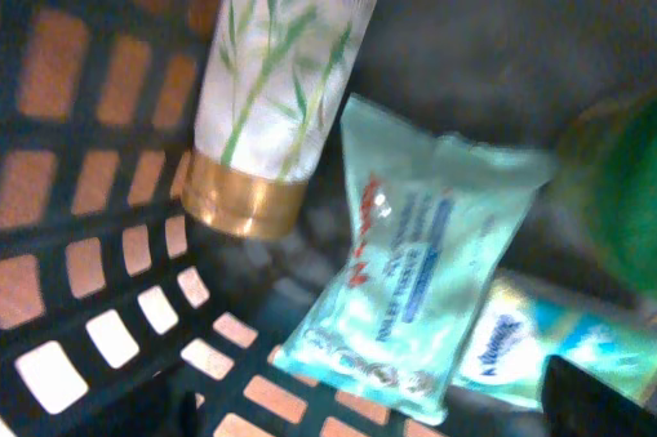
Operator: If the pale teal packet at x=409, y=291 were knocked directly away from the white tube, would it slide toward the left or right edge of the picture?
Robot: right
Operator: An instruction says 'move ___ from the white tube to reach the pale teal packet at x=409, y=291' in the camera's view. Which word would make it wrong, left or right?
Robot: left
